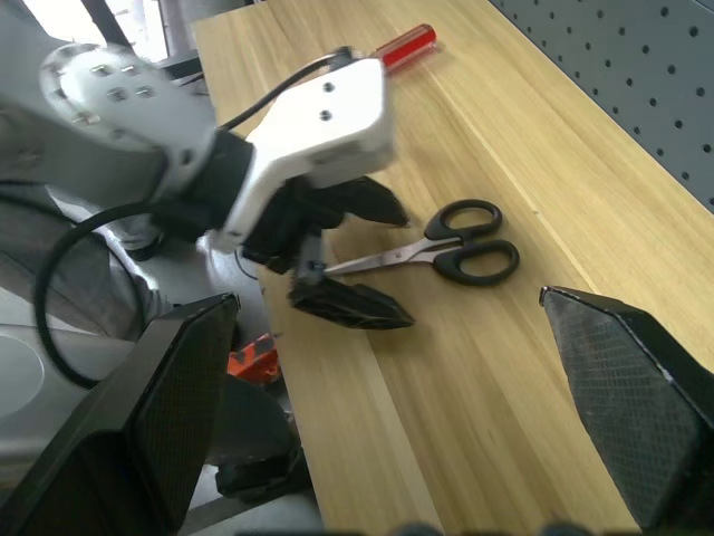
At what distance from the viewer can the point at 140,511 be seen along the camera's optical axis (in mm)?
68

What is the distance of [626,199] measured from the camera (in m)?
0.292

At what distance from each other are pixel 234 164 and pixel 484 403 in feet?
0.584

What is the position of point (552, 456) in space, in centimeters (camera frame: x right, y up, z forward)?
(10.3, -9.6, 22.2)

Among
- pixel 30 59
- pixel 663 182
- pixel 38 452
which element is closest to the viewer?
pixel 30 59

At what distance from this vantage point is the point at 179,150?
0.186 m

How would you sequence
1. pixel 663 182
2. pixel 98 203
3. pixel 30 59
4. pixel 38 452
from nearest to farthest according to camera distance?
pixel 30 59, pixel 98 203, pixel 38 452, pixel 663 182

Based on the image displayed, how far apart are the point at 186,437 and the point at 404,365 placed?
0.191 meters

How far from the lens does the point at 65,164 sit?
0.174 meters

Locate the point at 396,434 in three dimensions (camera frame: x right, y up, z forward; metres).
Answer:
(0.024, -0.090, 0.237)

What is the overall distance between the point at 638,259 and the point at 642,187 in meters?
0.060

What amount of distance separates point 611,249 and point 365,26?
316 mm

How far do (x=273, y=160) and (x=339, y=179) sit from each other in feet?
0.103

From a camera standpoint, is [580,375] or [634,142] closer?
[580,375]

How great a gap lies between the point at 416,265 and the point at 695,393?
225 millimetres

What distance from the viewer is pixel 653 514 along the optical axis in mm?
68

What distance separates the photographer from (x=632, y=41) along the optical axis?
11.46 inches

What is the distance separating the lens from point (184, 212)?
197mm

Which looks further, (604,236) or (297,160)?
(604,236)

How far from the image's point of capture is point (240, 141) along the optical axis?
20.4 cm

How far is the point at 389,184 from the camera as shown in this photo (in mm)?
325

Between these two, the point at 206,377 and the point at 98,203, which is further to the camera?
the point at 98,203

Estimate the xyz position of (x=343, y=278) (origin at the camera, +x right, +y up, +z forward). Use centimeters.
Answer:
(-0.5, -0.7, 28.9)
